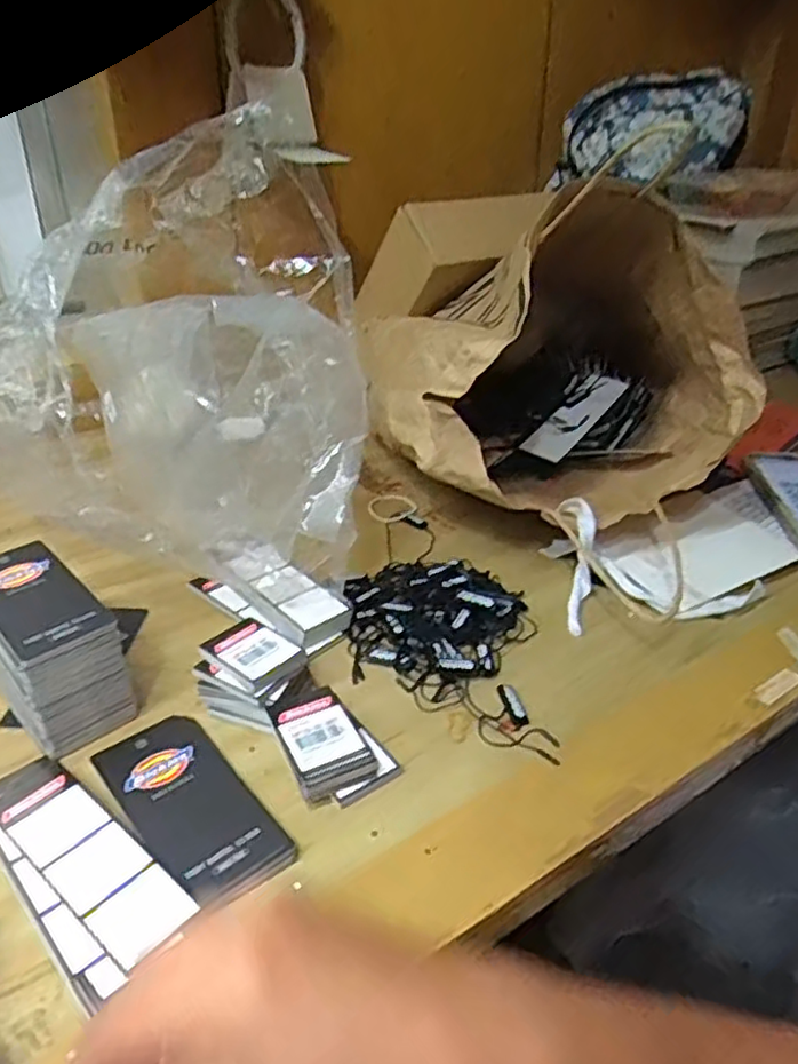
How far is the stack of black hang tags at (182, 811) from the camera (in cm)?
36.4
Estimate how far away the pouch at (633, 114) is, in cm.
85.5
